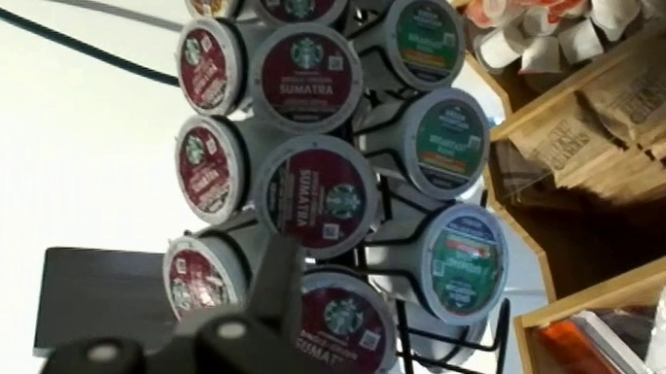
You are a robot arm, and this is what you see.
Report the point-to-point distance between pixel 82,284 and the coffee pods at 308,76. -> 84.0 cm.
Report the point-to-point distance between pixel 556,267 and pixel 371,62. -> 22.7 cm.
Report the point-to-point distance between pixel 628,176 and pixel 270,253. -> 37.5 cm.
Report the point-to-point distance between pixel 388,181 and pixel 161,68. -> 36.3 cm.
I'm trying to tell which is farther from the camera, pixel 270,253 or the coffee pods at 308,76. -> The coffee pods at 308,76.
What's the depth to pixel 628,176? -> 45.8 cm.
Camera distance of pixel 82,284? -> 104.8 cm.
